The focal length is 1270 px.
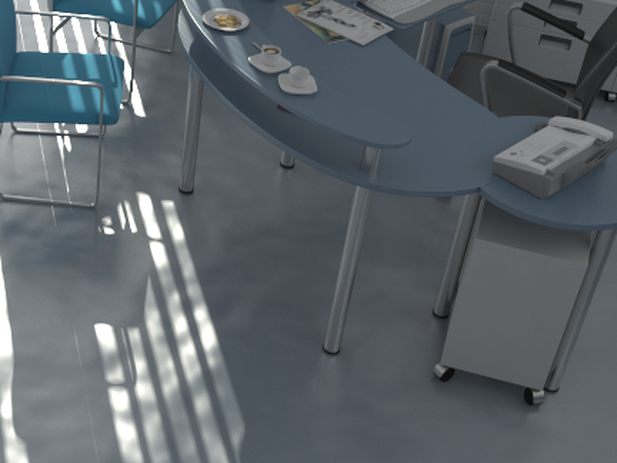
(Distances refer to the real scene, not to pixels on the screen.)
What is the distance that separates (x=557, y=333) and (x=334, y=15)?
148 cm

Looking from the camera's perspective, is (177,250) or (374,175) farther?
(177,250)

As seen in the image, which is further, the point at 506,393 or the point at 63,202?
the point at 63,202

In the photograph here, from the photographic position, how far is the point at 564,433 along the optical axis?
4274mm

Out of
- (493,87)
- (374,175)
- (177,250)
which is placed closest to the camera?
(374,175)

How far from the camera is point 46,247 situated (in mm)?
4687

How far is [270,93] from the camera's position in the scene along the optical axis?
4.01 m

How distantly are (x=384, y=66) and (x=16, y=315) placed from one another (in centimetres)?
156

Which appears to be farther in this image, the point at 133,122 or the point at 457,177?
the point at 133,122

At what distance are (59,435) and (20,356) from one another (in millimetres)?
390

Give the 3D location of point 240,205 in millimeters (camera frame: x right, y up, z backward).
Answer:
(-273, 104, -5086)

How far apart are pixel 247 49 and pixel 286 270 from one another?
93 cm

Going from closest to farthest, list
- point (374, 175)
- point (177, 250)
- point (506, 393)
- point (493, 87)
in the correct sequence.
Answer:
point (374, 175) → point (506, 393) → point (177, 250) → point (493, 87)

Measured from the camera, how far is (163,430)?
158 inches

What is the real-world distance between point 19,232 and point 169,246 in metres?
0.57

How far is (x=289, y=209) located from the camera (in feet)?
16.7

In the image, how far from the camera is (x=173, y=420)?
4.05 m

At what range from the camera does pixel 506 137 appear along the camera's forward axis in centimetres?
427

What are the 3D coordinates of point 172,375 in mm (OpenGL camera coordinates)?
(-458, -482, -4225)

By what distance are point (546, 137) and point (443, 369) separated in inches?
33.2

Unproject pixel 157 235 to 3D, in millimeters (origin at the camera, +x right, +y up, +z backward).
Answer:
(-578, -13, -4849)

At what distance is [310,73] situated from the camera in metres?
4.15

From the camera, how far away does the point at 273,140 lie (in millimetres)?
4082
